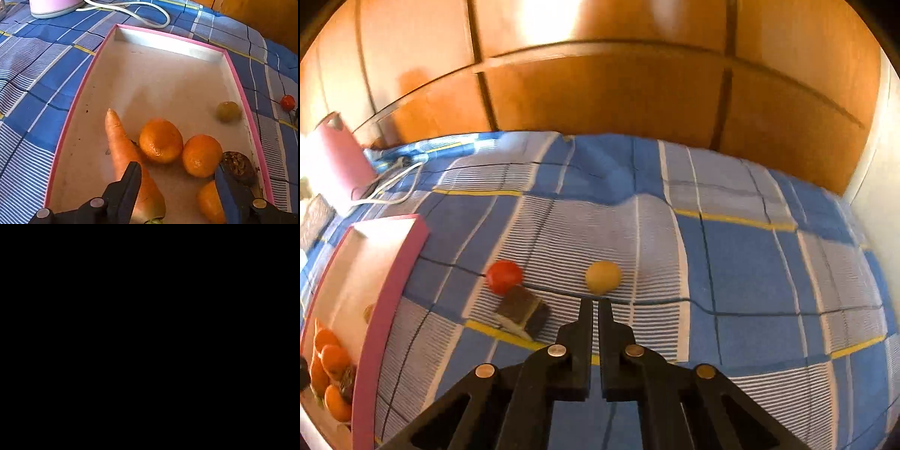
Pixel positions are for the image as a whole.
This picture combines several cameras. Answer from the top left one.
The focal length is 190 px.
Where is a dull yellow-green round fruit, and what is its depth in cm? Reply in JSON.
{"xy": [228, 111], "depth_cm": 22.1}
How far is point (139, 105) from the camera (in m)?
0.21
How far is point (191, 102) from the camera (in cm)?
23.7
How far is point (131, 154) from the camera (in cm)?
14.8
